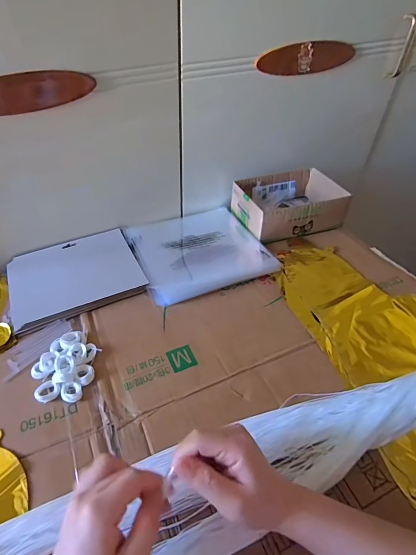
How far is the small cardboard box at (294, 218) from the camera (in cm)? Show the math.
Opposite edges: (233, 214), (351, 195)
Physical size ≈ 23.2 cm
Size in pixels = √((351 − 233)² + (214 − 195)²) = 120 px
Focal length ≈ 340 px
Distance from the camera = focal length × physical size / size in pixels = 340 × 23.2 / 120 = 65.7 cm
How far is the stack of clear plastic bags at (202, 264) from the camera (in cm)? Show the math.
Opposite edges: (152, 300), (278, 260)
Physical size ≈ 23.6 cm
Size in pixels = √((278 − 152)² + (300 − 260)²) = 132 px
Distance from the camera = focal length × physical size / size in pixels = 340 × 23.6 / 132 = 60.8 cm
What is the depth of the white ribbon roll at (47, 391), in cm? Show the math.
Opposite edges: (34, 392), (60, 391)
Physical size ≈ 3.2 cm
Size in pixels = √((60 − 34)² + (392 − 391)²) = 26 px
Distance from the camera = focal length × physical size / size in pixels = 340 × 3.2 / 26 = 41.8 cm
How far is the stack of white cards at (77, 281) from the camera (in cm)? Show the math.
Opposite edges: (8, 312), (140, 266)
Physical size ≈ 23.1 cm
Size in pixels = √((140 − 8)² + (312 − 266)²) = 140 px
Distance from the camera = focal length × physical size / size in pixels = 340 × 23.1 / 140 = 56.1 cm
